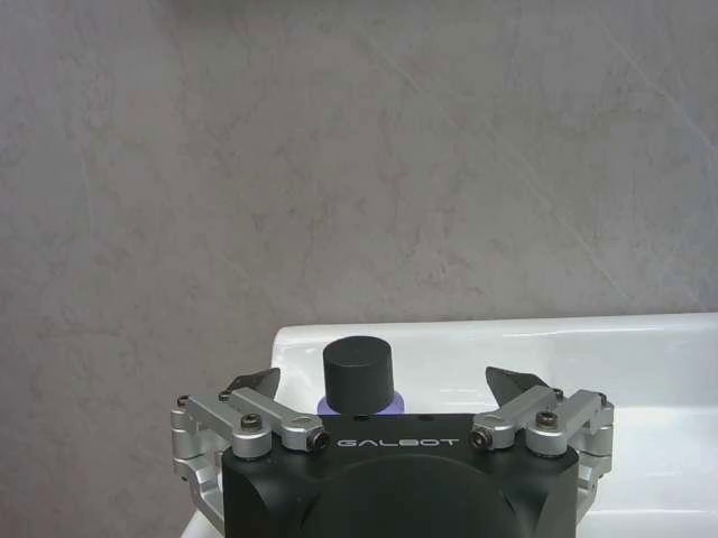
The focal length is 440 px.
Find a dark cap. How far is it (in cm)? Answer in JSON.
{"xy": [357, 361], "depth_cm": 20.4}
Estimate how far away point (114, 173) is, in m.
0.358
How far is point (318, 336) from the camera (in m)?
0.359
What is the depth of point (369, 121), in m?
0.323
